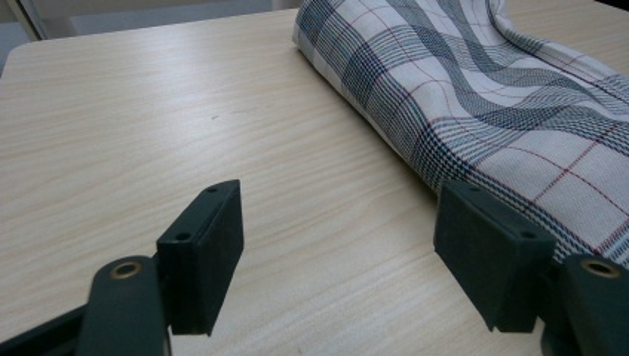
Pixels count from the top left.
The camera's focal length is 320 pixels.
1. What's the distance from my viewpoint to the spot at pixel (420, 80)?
204 millimetres
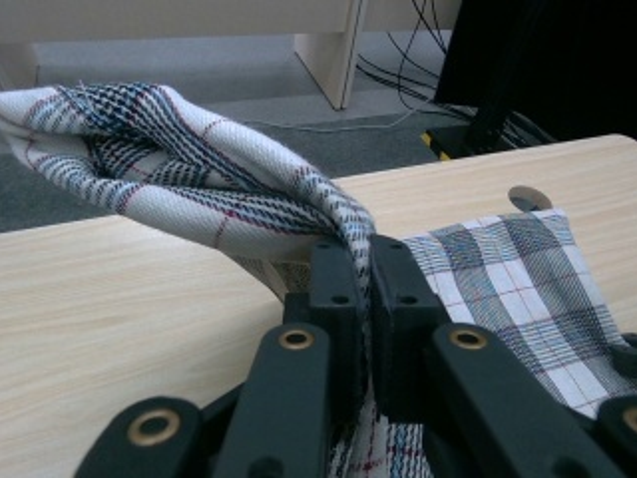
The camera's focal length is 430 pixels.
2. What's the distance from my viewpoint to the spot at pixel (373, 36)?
2318 millimetres
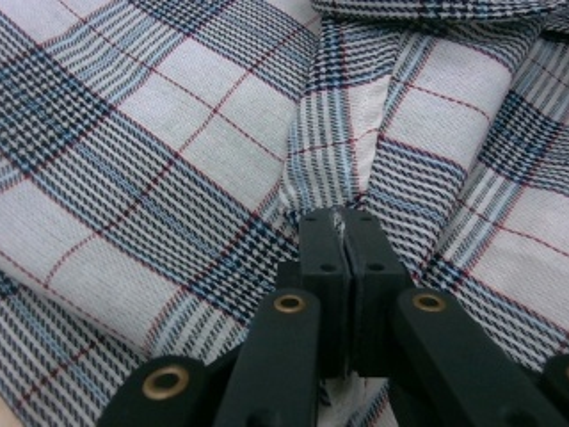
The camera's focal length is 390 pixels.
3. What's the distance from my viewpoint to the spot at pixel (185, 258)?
136 millimetres
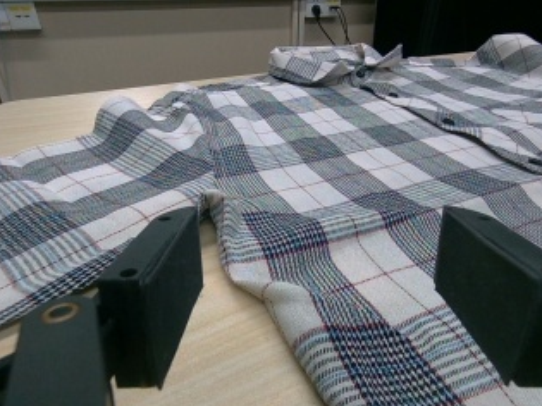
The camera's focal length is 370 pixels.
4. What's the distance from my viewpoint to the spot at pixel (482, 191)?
238 millimetres
